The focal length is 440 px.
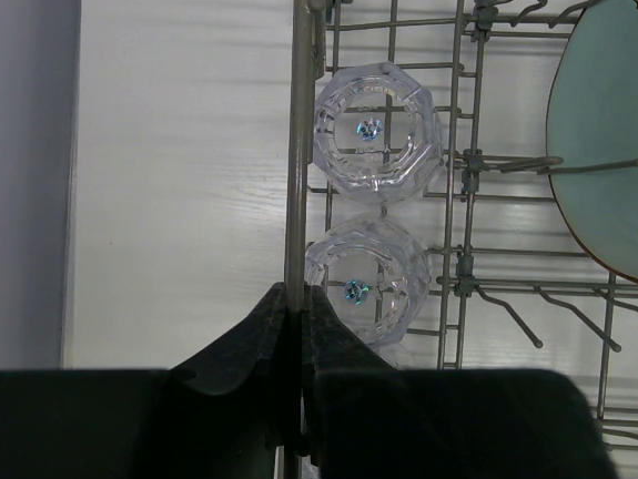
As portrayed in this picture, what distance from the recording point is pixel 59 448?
30 mm

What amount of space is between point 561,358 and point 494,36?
0.261 meters

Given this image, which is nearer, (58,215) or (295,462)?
(295,462)

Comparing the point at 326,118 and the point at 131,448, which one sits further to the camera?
the point at 326,118

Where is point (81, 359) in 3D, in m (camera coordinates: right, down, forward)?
(-0.208, 0.105, 0.374)

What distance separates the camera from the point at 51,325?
38.0 centimetres

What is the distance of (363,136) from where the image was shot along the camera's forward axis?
0.223 m

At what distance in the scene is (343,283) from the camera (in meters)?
0.229

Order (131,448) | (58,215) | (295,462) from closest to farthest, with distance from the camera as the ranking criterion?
(131,448) → (295,462) → (58,215)

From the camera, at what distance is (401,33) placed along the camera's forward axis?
0.345 m

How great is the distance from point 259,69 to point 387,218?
0.162 meters

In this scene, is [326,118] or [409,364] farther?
[409,364]

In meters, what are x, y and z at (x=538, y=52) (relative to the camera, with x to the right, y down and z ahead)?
(0.174, -0.148, 0.344)

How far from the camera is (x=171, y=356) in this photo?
1.211 feet

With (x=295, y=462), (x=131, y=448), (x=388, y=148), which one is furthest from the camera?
(x=388, y=148)

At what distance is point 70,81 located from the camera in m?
0.366

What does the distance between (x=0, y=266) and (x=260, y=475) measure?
35.0 centimetres

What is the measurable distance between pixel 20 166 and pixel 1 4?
0.381ft

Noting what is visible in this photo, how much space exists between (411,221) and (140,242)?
8.96 inches

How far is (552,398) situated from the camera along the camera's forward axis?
33 mm

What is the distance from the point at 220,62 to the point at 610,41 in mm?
278

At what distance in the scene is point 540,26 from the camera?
1.127 ft

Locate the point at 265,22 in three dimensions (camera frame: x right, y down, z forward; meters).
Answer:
(-0.044, -0.178, 0.355)
